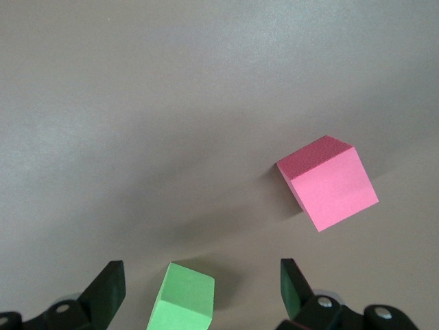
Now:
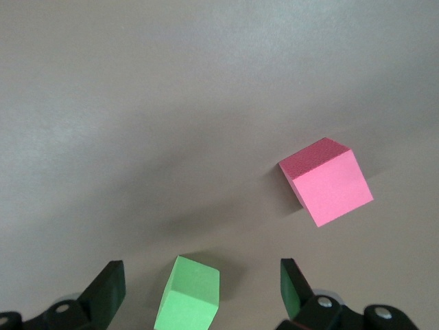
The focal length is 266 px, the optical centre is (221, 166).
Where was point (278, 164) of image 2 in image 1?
[276, 164]
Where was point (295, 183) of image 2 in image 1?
[293, 184]
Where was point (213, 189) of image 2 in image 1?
[207, 191]
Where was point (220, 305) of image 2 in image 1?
[214, 316]
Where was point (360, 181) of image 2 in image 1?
[364, 182]
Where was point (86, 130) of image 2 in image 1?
[71, 129]
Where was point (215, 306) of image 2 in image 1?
[209, 318]
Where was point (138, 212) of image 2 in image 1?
[127, 216]
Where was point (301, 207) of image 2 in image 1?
[301, 210]
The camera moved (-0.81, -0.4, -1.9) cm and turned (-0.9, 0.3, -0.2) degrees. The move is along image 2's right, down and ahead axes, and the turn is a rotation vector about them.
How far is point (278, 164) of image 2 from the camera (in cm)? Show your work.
Same point in image 1: (276, 164)
Lens distortion: small
With the camera's turn undone = (276, 164) rotated by (0.9, -0.3, 0.2) degrees = (275, 160)
Shift in y = 160 − 164 = -4 px, too small to triangulate
Depth ≈ 30.5 cm
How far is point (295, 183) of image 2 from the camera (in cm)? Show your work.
Same point in image 1: (293, 184)
Lens distortion: small
With the camera's turn undone = (293, 184) rotated by (0.9, -0.3, 0.2) degrees = (291, 180)
Shift in x = 291 − 295 = -4 px, too small to triangulate
Depth ≈ 24.9 cm
